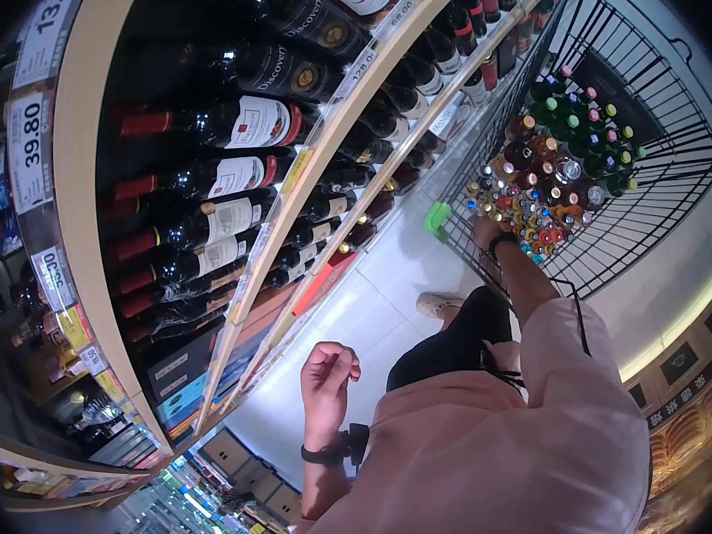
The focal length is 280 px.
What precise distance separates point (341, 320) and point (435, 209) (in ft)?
4.692

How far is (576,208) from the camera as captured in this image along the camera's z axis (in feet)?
1.798

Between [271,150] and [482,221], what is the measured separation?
487 mm

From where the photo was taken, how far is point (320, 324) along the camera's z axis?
6.432ft

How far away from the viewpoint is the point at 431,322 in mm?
1416

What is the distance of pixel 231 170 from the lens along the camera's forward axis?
1.071 ft

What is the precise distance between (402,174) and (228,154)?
78.8 centimetres

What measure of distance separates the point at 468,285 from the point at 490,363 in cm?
103.5

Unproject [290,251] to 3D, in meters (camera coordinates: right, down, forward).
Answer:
(-0.194, -0.048, 0.809)

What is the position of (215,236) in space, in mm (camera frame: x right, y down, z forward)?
(-217, -49, 384)

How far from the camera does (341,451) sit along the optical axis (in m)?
0.344

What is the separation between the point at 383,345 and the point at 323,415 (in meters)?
1.465

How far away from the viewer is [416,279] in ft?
4.855

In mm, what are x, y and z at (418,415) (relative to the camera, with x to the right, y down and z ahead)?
(78, 184, 300)

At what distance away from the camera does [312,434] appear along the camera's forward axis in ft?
1.060

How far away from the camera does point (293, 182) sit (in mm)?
454

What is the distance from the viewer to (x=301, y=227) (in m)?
0.756
